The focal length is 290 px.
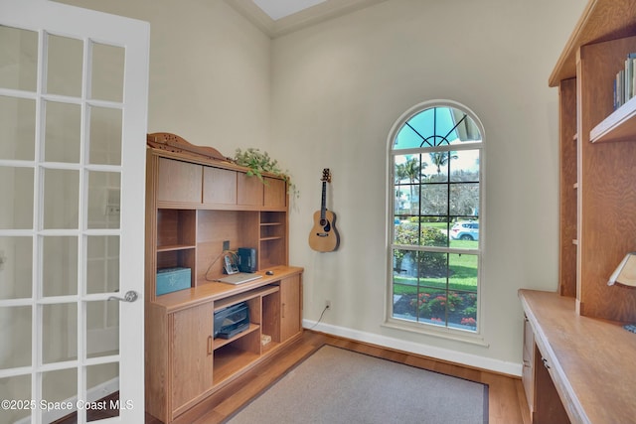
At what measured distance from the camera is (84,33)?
1.51m

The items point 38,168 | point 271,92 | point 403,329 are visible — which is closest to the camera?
point 38,168

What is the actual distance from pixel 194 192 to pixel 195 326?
100 cm

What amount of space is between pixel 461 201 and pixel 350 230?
3.67ft

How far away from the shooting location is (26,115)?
1534mm

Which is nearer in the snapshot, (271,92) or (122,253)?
(122,253)

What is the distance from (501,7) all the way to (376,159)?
5.32 ft

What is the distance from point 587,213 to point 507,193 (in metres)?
0.92

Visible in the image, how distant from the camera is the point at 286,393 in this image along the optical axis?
2150 millimetres

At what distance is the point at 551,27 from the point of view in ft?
7.43

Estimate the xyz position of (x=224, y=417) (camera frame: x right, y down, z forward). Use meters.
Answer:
(-0.63, 1.37, 1.90)

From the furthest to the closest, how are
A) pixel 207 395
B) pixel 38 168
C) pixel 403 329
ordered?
1. pixel 403 329
2. pixel 207 395
3. pixel 38 168

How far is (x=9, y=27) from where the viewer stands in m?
1.43

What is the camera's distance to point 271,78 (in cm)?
365

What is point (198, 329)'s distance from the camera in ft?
6.70

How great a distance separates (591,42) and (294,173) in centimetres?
261

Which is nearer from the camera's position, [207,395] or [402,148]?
[207,395]

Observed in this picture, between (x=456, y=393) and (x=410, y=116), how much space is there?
2.44m

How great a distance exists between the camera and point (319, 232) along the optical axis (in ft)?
10.4

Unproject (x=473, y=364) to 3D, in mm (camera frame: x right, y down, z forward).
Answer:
(1368, 1346, 2512)

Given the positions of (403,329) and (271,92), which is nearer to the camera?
(403,329)

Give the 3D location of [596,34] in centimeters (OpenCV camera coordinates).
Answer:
(144, -92, 147)

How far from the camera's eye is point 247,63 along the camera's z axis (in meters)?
3.32
